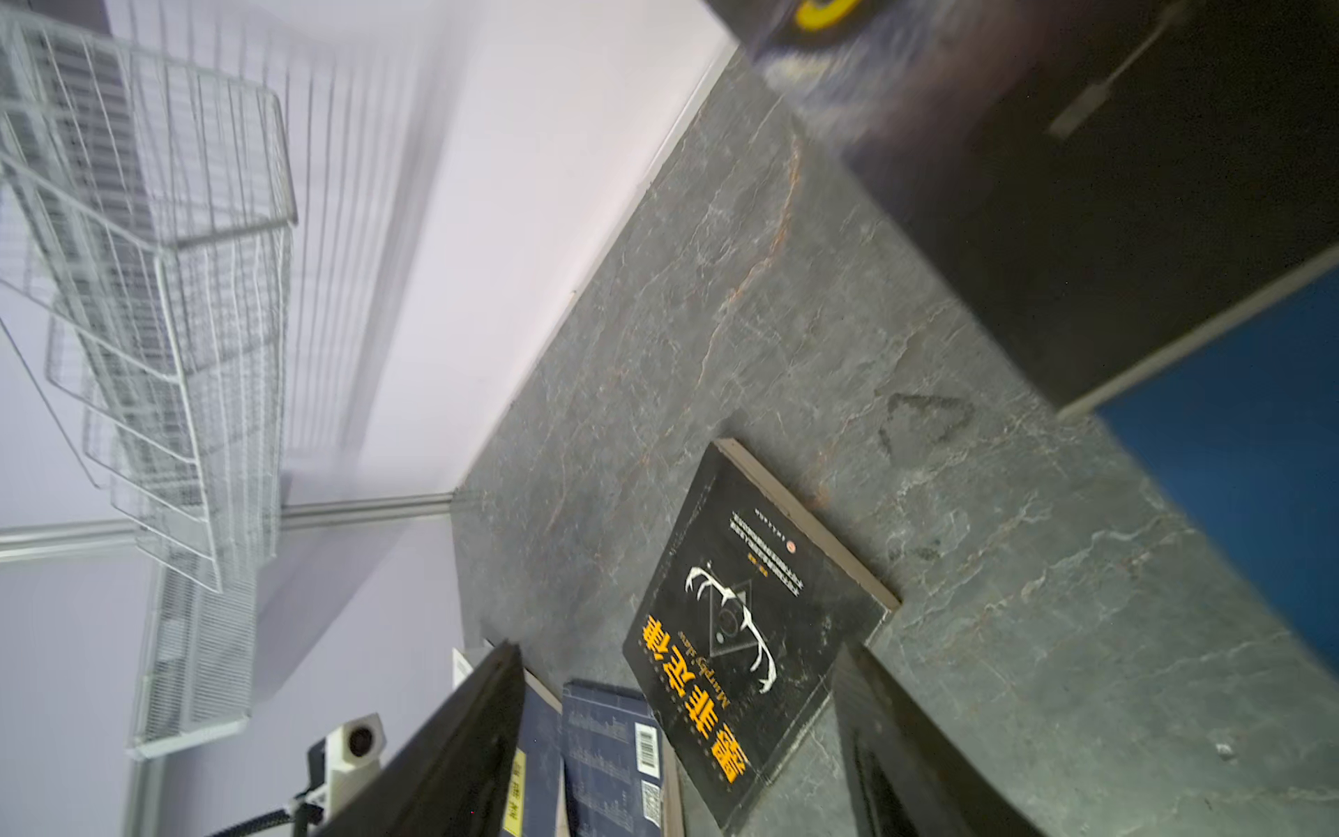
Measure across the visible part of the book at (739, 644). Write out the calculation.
Real size: about 15.3 cm
Opposite edges: (650, 581), (823, 704)
Apparent size = sqrt((823 - 650)^2 + (704 - 581)^2) = 212 px
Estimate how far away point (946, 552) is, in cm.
23.3
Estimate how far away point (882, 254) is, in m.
0.263
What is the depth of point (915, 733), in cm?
6.8
